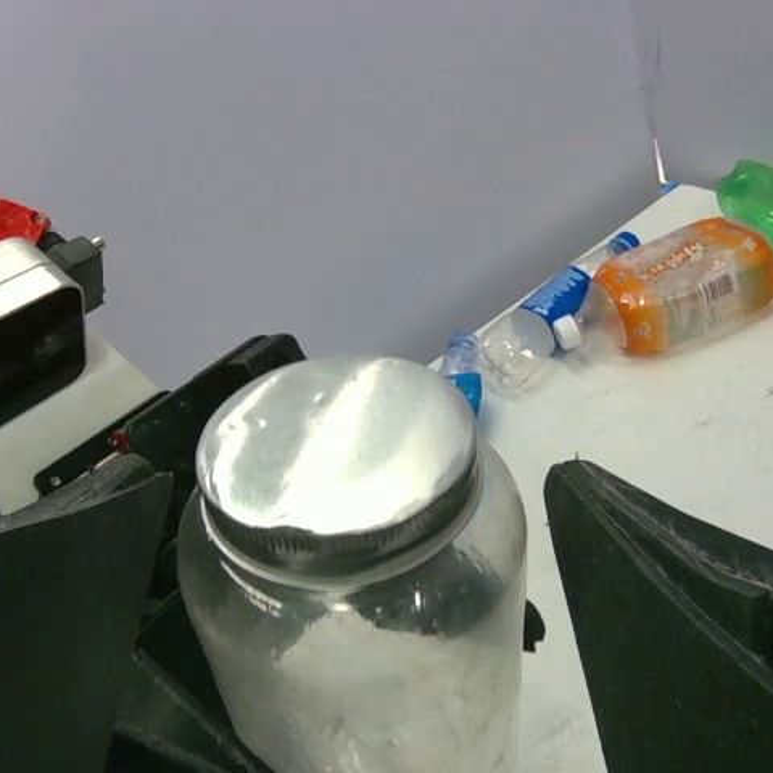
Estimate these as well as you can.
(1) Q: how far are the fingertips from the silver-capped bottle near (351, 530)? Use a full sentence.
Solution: From the fingertips, the distance to the silver-capped bottle near (351, 530) comes to 1.6 in.
